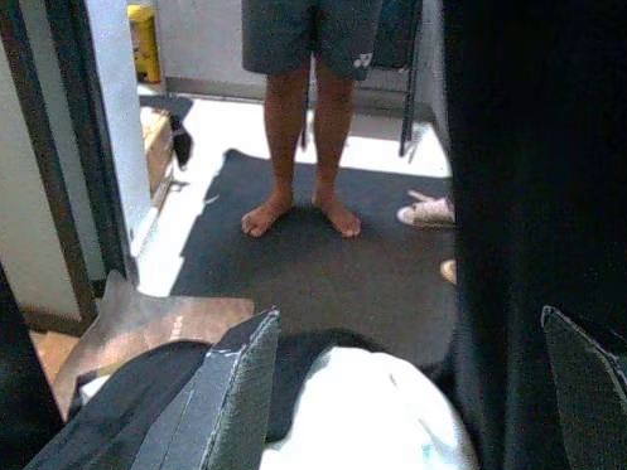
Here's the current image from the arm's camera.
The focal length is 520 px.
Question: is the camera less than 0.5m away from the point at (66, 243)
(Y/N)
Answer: N

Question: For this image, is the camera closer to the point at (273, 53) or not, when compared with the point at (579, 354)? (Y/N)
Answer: N

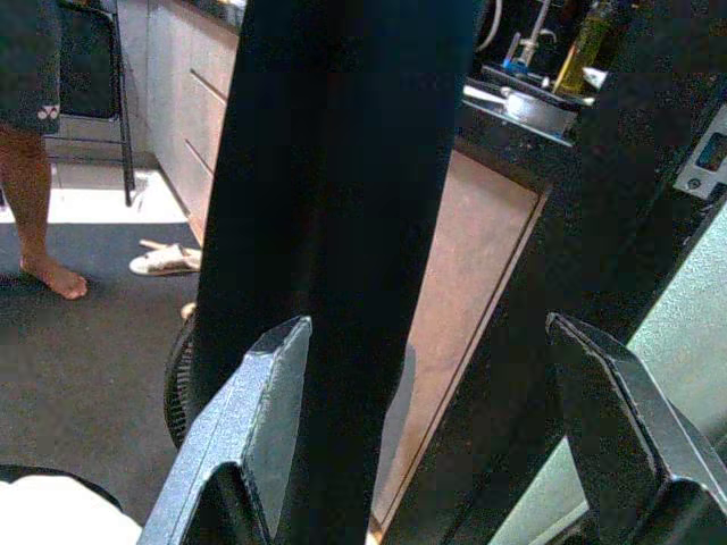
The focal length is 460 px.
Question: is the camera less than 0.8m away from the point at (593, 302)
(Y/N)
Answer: Y

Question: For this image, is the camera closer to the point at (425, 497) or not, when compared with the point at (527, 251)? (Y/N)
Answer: N

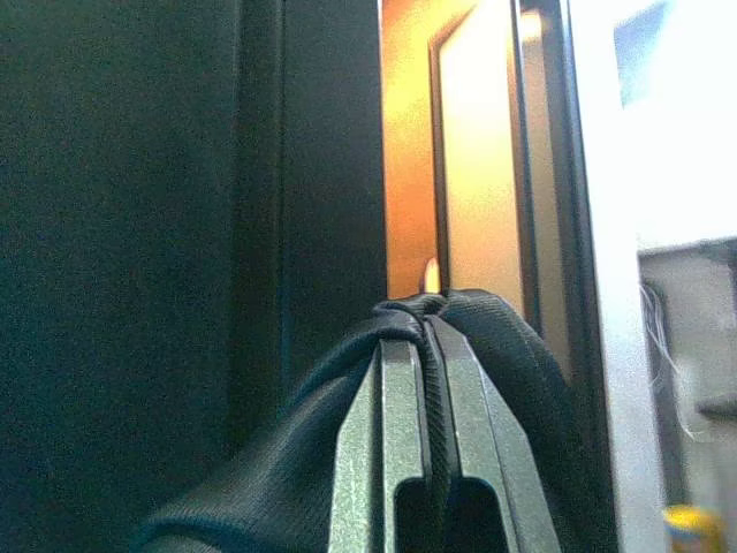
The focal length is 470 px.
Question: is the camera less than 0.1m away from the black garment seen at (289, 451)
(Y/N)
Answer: Y

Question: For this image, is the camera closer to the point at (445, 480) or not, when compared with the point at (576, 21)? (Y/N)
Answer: Y

